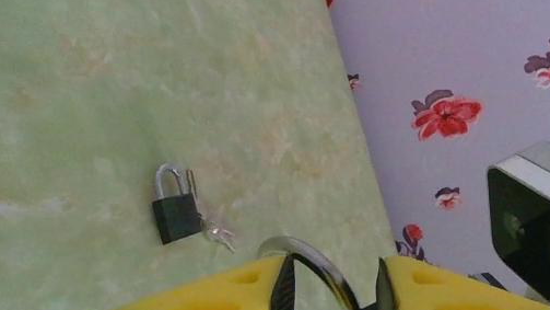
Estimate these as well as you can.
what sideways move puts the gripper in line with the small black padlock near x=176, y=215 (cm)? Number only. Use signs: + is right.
-10.4
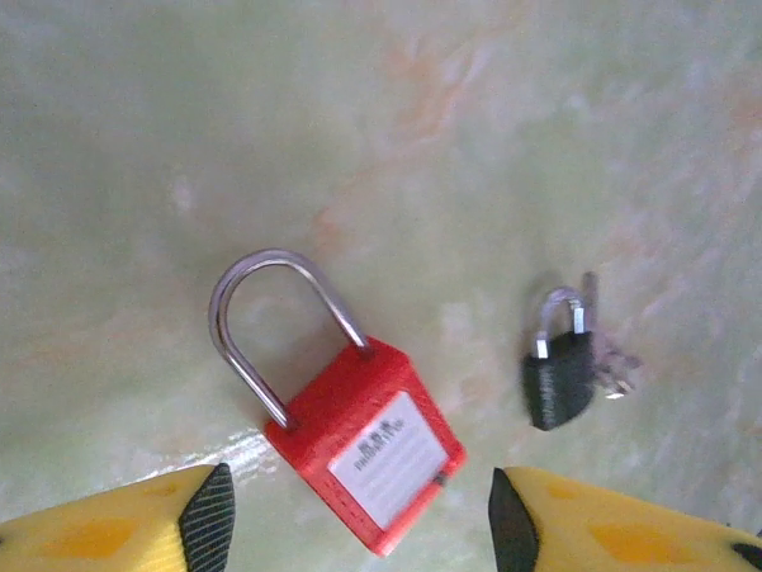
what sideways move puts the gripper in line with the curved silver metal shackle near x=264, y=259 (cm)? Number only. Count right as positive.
-2.4
